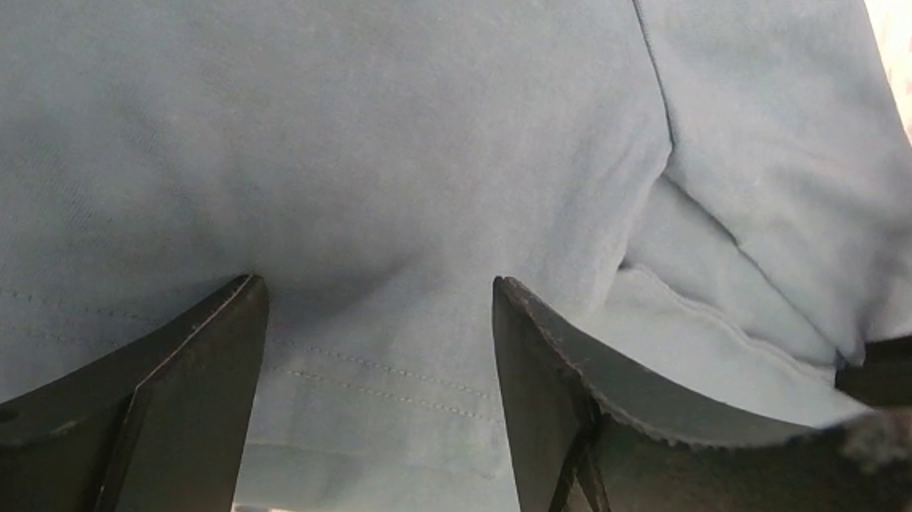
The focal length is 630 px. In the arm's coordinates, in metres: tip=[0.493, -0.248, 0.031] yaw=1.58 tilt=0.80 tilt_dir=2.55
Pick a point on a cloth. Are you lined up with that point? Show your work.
Cloth: pixel (380, 52)
Where the gripper would land, going straight down: (348, 269)
Gap right in the picture ~ 0.009 m
Gap up in the picture ~ 0.055 m
Picture right, in the arm's axes = (cos(yaw), sin(yaw)) = (cos(1.58), sin(1.58)) = (-0.009, 1.000)
Picture up, in the arm's axes = (-sin(yaw), cos(yaw)) = (-1.000, -0.009)
Move = gap right * picture right + gap up * picture up = 0.009 * (-0.009, 1.000) + 0.055 * (-1.000, -0.009) = (-0.055, 0.009) m
New position = tip + move = (0.493, -0.248) + (-0.055, 0.009) = (0.438, -0.239) m
Distance to move = sqrt((-0.055)**2 + 0.009**2) = 0.056 m
Lined up (within 0.02 m)? 0.056 >= 0.02, so no
